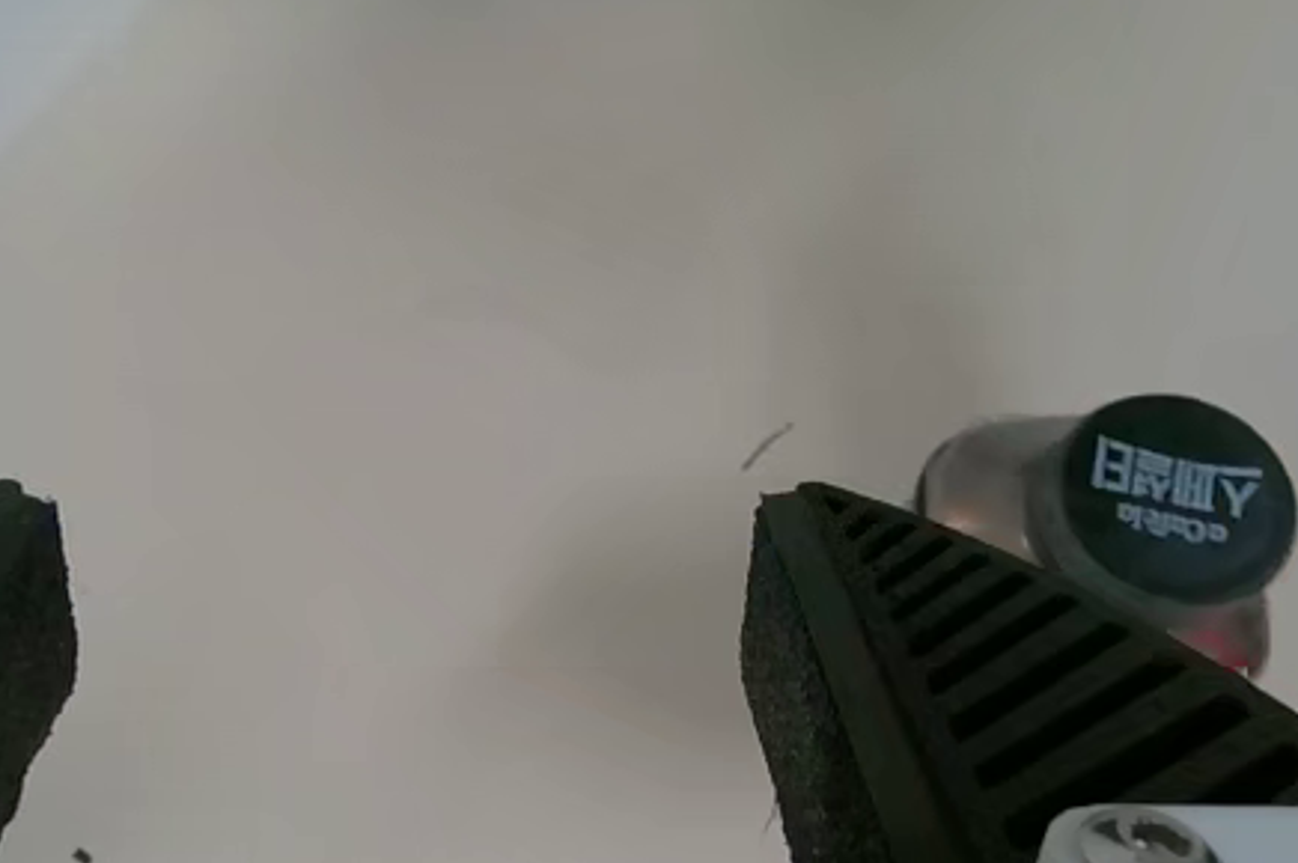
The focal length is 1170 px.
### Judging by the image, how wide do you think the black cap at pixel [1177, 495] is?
About 1.4 in

